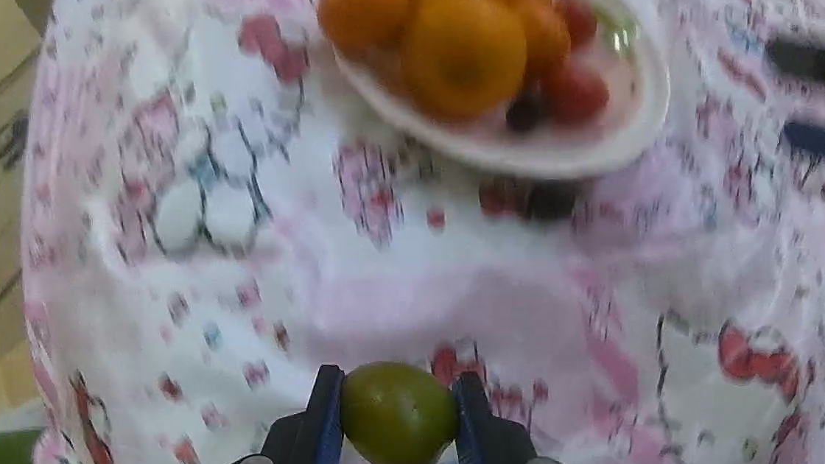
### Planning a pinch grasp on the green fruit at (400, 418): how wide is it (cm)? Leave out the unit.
3.0

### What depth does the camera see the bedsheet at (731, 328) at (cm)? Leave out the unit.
19.3

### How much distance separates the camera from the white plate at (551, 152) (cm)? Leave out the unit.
21.0

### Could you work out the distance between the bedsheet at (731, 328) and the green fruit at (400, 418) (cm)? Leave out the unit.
20.1

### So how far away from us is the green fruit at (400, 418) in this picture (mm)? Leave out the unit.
101

